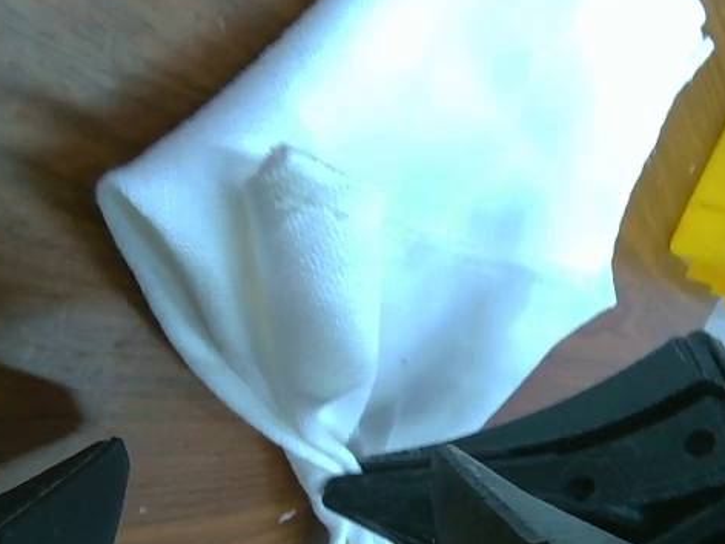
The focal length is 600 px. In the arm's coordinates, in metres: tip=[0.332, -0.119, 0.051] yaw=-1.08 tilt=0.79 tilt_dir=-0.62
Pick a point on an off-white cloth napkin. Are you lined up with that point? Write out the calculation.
Off-white cloth napkin: pixel (433, 202)
Spot straight below the gripper: (185, 388)
Error right in the picture ≈ 0.101 m
Error up in the picture ≈ 0.038 m
Picture right, in the arm's axes = (cos(yaw), sin(yaw)) = (cos(-1.08), sin(-1.08)) = (0.471, -0.882)
Picture up, in the arm's axes = (-sin(yaw), cos(yaw)) = (0.882, 0.471)
Move = error right · picture right + error up · picture up = 0.101 · (0.471, -0.882) + 0.038 · (0.882, 0.471) = (0.081, -0.071) m
Target = tip + move = (0.332, -0.119) + (0.081, -0.071) = (0.413, -0.190) m
Distance to move = √(0.081² + (-0.071)²) = 0.108 m
Lined up (within 0.02 m)? 0.108 ≥ 0.02, so no
